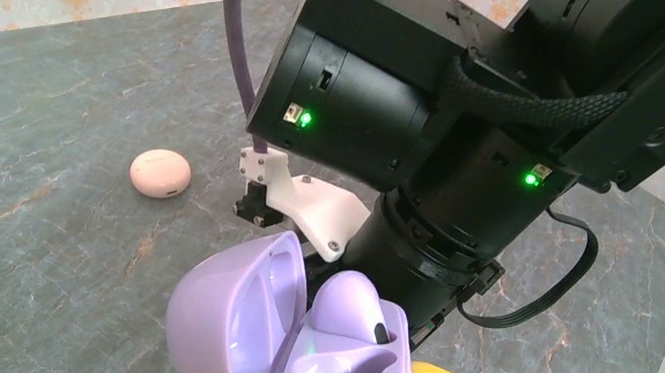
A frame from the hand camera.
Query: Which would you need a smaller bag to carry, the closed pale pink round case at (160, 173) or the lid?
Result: The lid
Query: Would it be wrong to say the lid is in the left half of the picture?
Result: No
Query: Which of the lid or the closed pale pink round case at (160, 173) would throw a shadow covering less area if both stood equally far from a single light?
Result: The lid
